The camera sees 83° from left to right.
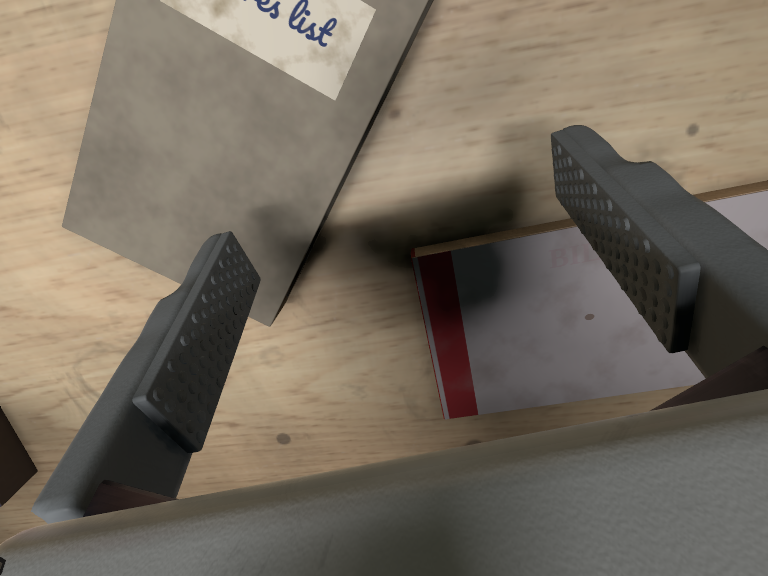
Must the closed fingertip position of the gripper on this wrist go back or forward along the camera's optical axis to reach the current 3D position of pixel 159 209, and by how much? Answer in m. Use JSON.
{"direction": "forward", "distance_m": 0.051}

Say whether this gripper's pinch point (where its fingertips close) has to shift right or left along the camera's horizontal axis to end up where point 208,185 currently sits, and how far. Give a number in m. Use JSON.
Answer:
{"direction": "left", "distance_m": 0.078}

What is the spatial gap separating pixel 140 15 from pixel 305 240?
105 millimetres

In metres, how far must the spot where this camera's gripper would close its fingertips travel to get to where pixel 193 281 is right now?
0.064

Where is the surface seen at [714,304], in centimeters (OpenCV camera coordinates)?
(5.4, 0.3, 7.2)

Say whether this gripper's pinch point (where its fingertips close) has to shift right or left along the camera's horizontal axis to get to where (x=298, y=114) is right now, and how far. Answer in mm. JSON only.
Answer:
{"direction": "left", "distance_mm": 37}

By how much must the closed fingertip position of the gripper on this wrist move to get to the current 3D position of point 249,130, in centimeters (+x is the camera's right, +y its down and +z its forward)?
(-5.8, -4.1, 3.6)

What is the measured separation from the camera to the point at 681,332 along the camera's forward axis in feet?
0.271

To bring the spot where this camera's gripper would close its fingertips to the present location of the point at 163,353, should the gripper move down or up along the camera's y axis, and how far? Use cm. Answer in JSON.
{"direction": "down", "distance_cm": 4.0}

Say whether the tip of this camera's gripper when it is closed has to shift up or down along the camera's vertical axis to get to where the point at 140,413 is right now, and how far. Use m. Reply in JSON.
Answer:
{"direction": "down", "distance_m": 0.051}

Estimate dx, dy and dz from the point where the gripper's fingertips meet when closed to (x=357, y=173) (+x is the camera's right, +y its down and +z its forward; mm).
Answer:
(-15, -32, 70)

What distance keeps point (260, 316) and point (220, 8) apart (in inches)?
5.06

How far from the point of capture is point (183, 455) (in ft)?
0.340

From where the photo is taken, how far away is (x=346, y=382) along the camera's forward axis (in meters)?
0.261

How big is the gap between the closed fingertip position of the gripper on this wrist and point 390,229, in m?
0.080

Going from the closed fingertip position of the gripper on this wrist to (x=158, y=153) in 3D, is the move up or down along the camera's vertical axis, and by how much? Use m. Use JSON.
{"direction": "up", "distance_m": 0.033}

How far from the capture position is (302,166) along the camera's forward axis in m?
0.185

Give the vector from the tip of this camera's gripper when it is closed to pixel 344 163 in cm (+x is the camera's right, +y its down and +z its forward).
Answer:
(-1.9, -2.8, 3.9)

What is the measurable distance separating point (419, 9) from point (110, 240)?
0.546 ft

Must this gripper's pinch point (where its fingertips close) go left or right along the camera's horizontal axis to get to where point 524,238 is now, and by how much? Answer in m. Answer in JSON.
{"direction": "right", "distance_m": 0.064}
